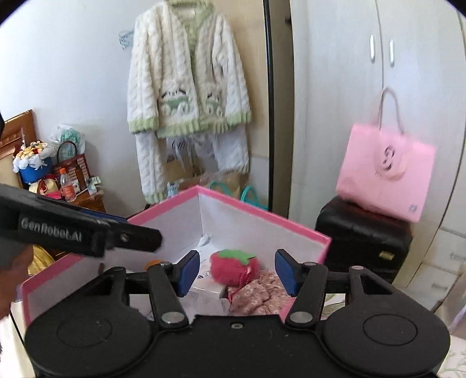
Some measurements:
**If the pink floral cloth at 256,296 were picked up and set down at the knitted cardigan at 186,87, which way would it have moved across the image: left or right?**
Left.

**Toward the pink-rimmed storage box at 262,212, does the pink floral cloth at 256,296 need to move up or down in the image?**
Up.

**To get to the knitted cardigan at 186,87 in this view, which way must the pink-rimmed storage box at 262,212 slide, left or right?**
Left.

**Answer farther or closer: relative to the camera, which way must the knitted cardigan at 186,87 move to reach the pink floral cloth at 256,296?**
Closer.

**Moving the pink floral cloth at 256,296 toward the knitted cardigan at 186,87: up or down, as seen in the picture?**
Up.

**Quick check: is the fuzzy pink strawberry at 233,266 too wide for fingers that open to 100 millimeters?**
No.

**In this wrist-camera image, is the pink-rimmed storage box at 262,212 closer to the camera than the knitted cardigan at 186,87 or farther from it?**
Closer.

